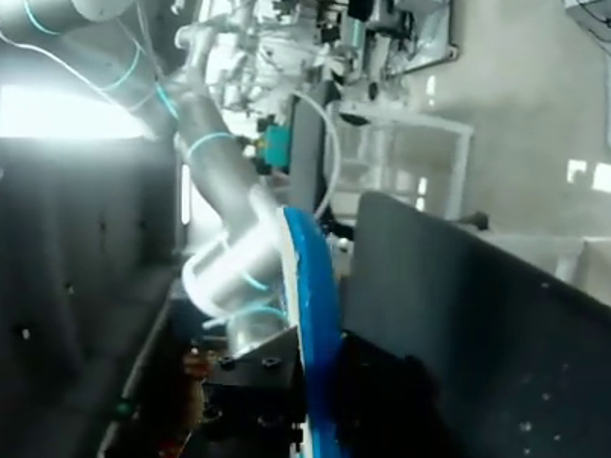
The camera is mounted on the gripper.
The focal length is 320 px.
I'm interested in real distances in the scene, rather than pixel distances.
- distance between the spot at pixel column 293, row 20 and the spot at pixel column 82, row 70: 3.4 m
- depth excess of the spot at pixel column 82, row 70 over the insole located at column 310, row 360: 0.2 m
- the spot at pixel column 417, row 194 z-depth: 1.8 m
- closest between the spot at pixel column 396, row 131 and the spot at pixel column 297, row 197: the spot at pixel column 297, row 197
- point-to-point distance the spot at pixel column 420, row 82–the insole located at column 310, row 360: 2.1 m
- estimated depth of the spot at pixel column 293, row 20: 3.0 m
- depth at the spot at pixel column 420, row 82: 1.8 m
